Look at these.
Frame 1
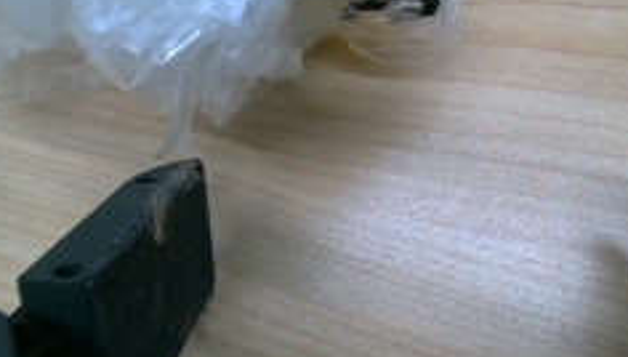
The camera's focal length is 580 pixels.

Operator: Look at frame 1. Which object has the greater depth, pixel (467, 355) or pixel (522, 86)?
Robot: Pixel (522, 86)
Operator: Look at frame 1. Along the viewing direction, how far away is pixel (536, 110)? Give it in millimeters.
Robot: 115 millimetres
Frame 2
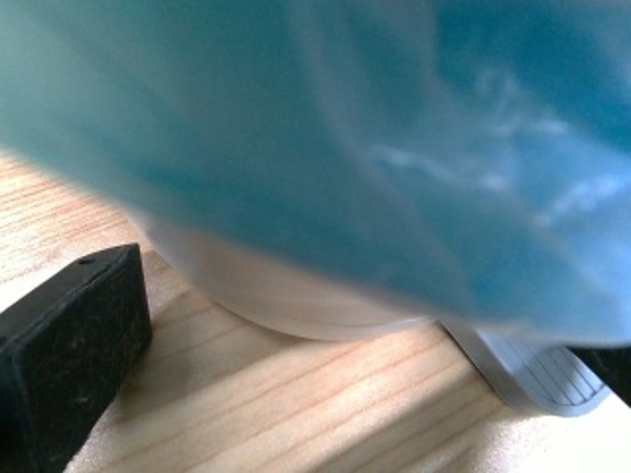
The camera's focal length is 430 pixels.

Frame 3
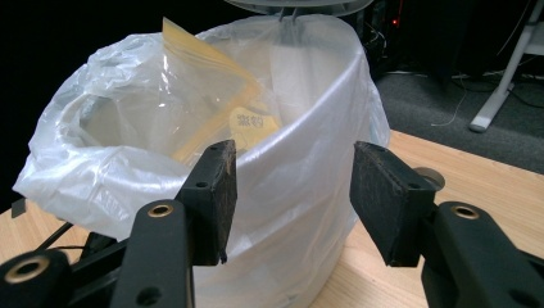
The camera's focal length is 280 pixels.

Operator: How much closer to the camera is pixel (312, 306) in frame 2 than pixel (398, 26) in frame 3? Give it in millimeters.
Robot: 1608 millimetres
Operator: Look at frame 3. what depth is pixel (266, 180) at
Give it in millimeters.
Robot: 135 millimetres
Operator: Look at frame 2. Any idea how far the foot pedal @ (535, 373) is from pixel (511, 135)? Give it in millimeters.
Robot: 54 millimetres
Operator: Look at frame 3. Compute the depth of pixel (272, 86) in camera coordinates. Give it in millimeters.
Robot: 288 millimetres
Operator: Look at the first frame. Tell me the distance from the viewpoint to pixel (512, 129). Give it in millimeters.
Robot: 114 millimetres
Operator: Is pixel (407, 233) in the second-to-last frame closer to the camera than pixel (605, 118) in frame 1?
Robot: Yes
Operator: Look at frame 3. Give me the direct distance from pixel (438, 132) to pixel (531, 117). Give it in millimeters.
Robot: 443 millimetres
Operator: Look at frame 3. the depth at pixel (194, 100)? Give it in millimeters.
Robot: 261 millimetres
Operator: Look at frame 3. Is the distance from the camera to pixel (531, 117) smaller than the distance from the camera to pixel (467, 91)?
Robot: Yes
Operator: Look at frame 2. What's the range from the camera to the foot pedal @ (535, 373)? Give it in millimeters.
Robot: 84 millimetres
